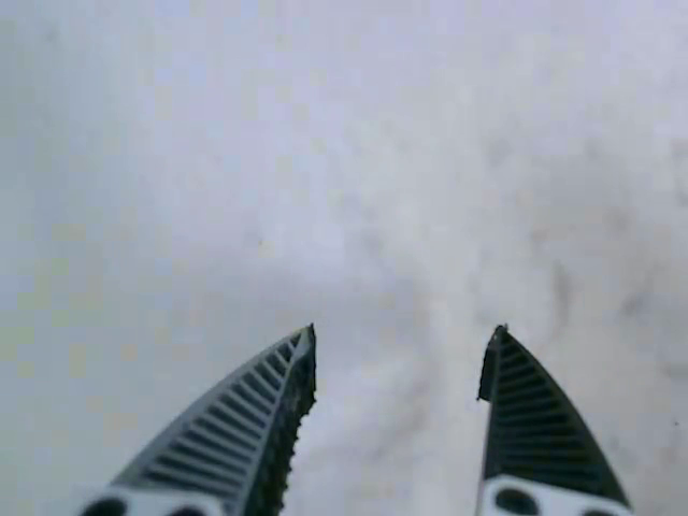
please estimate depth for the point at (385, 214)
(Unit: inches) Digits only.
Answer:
5.6
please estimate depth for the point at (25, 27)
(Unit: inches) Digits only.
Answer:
5.7
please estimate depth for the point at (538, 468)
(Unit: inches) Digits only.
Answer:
3.2
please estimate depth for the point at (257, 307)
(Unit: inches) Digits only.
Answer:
5.9
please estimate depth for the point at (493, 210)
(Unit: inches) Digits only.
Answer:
5.5
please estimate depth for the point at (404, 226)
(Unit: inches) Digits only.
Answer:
5.6
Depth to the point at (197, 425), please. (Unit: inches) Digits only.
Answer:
3.5
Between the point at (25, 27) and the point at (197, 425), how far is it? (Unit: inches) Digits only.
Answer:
5.2
